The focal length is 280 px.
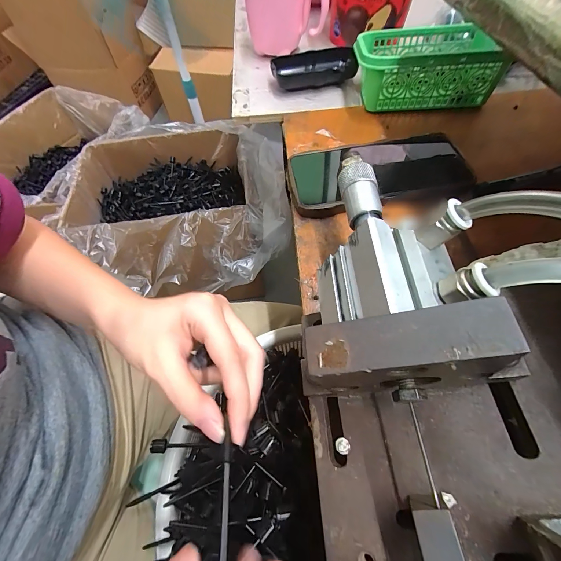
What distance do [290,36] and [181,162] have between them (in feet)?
1.727

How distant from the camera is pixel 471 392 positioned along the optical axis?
142 millimetres

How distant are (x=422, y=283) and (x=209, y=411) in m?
0.132

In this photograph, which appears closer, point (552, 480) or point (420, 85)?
point (552, 480)

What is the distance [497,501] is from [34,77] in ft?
8.852

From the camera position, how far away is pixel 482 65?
28.4 centimetres

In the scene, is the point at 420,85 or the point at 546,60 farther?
the point at 420,85

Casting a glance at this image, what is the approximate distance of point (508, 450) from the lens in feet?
0.421

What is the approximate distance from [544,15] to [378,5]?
0.311 m

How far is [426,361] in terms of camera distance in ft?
0.308

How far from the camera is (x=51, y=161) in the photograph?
94.4 cm

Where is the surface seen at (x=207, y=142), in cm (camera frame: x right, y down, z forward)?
(-20.8, -39.2, 79.7)

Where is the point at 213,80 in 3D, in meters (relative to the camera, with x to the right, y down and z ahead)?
(-0.325, -0.969, 1.357)

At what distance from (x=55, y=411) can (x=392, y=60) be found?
0.445 metres

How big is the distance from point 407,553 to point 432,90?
39.4 cm

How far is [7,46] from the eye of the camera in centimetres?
160.4

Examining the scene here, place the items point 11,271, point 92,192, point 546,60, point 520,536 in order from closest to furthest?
point 520,536 < point 546,60 < point 11,271 < point 92,192

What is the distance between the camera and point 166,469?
0.319 meters

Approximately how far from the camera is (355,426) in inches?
6.06

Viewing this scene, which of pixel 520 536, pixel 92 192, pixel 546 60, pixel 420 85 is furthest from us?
pixel 92 192

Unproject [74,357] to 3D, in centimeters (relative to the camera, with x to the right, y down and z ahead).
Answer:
(-20.5, 7.7, 27.9)

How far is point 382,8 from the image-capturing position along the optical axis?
1.193 ft

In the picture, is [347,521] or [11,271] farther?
[11,271]
